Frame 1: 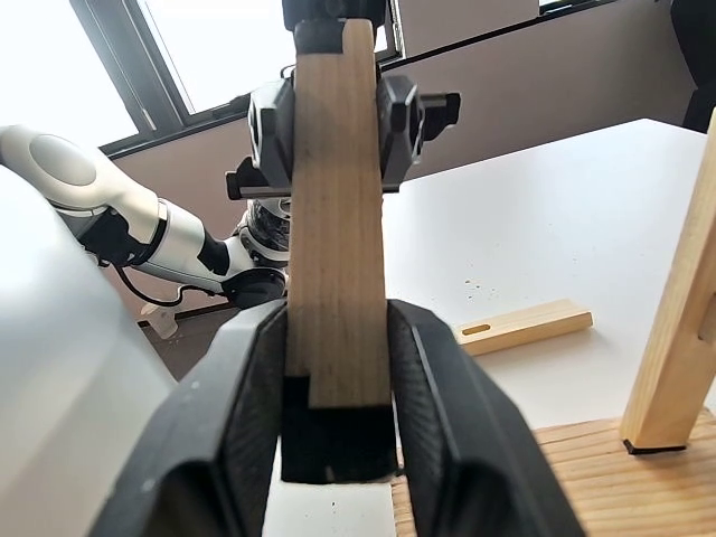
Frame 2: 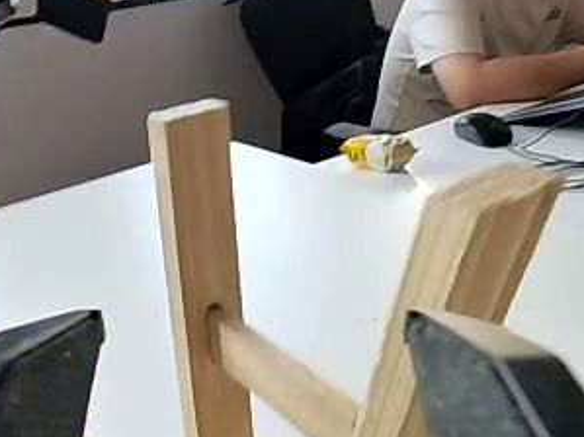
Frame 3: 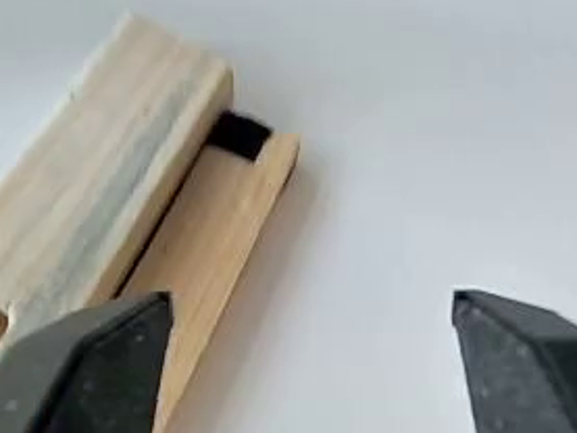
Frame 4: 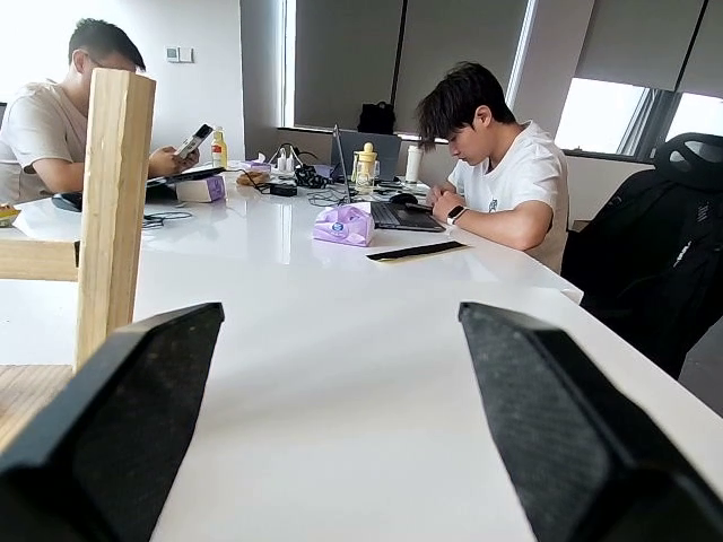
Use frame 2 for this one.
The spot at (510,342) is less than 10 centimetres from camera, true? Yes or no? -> Yes
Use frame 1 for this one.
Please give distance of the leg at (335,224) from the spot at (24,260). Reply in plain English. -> The 3D distance between the leg at (335,224) and the spot at (24,260) comes to 24.1 centimetres.
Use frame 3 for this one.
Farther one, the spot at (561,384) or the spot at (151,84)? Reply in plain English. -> Measured from the camera, the farther of the spot at (561,384) and the spot at (151,84) is the spot at (151,84).
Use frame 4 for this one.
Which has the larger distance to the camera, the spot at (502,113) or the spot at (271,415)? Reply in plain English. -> Seen from the camera, of the spot at (502,113) and the spot at (271,415) the further one is the spot at (502,113).
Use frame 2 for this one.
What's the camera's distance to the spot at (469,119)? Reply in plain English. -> From where the picture was taken, the spot at (469,119) is about 93.7 centimetres away.
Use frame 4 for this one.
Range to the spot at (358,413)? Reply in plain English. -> The camera is separated from the spot at (358,413) by 28.7 centimetres.
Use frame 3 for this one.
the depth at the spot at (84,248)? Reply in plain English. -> The distance between the lens and the spot at (84,248) is 16.0 centimetres.
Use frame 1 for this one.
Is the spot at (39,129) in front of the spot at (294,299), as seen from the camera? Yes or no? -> No
